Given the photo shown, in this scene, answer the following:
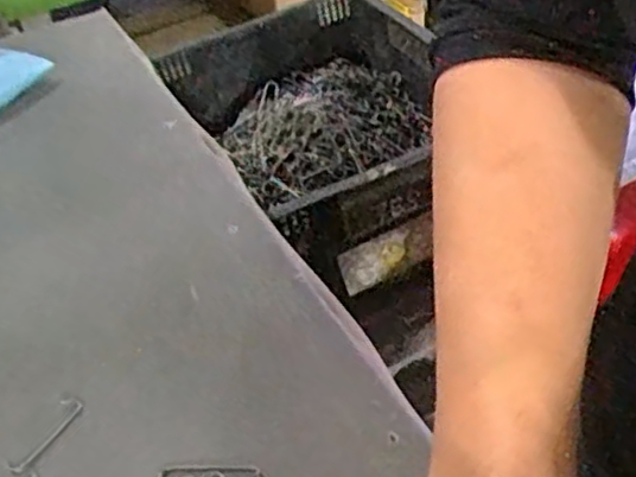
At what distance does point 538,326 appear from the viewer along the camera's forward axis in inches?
9.80

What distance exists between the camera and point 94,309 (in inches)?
16.35

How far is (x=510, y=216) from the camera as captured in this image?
10.55 inches

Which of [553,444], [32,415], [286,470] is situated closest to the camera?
[553,444]

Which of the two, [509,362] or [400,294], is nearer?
[509,362]

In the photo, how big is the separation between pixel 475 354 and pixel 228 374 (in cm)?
14.6

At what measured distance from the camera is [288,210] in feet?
1.829

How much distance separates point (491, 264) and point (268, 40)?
635mm

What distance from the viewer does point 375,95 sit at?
2.580 feet

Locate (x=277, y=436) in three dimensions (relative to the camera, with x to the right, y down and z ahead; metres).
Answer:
(-0.017, 0.082, 0.324)

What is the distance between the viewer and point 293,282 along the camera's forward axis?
40.8 cm

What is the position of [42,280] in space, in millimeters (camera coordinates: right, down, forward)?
(-149, 23, 437)

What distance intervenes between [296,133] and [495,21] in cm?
38.8

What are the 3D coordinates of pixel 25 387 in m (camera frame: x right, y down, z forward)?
(-0.134, 0.069, 0.366)

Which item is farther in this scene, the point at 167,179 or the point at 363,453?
the point at 167,179

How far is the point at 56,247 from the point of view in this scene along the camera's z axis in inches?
18.67

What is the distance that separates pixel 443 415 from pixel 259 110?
1.746ft

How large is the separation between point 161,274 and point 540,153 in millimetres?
228

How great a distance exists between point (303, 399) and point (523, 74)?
0.521 feet

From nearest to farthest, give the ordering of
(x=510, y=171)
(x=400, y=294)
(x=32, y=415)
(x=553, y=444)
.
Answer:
1. (x=553, y=444)
2. (x=510, y=171)
3. (x=32, y=415)
4. (x=400, y=294)

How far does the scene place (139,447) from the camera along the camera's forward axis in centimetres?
32.4

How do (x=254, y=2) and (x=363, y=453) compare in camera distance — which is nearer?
(x=363, y=453)

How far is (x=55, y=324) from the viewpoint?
0.405 meters
